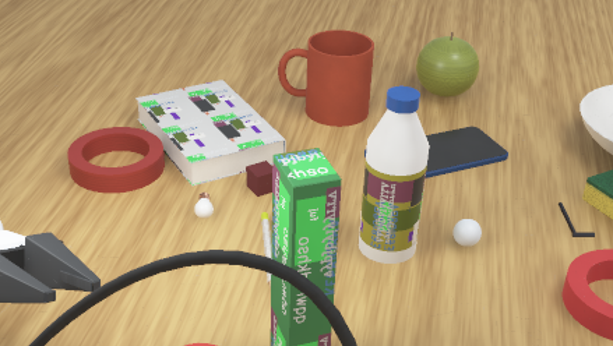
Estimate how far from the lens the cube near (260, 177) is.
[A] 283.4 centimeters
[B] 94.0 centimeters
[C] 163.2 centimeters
[B]
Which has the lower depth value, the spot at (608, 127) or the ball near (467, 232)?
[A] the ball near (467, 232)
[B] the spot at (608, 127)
[A]
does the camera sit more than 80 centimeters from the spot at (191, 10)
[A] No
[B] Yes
[B]
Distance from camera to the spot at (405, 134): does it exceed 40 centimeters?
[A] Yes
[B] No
[A]
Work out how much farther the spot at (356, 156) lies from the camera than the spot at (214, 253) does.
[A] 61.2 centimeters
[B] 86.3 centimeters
[A]
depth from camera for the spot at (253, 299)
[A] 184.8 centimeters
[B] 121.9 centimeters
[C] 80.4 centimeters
[C]
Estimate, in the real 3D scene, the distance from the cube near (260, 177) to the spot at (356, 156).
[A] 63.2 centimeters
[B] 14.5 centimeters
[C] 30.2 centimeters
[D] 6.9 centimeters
[B]
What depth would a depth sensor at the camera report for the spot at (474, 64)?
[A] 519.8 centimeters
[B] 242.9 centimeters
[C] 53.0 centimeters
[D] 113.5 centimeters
[D]
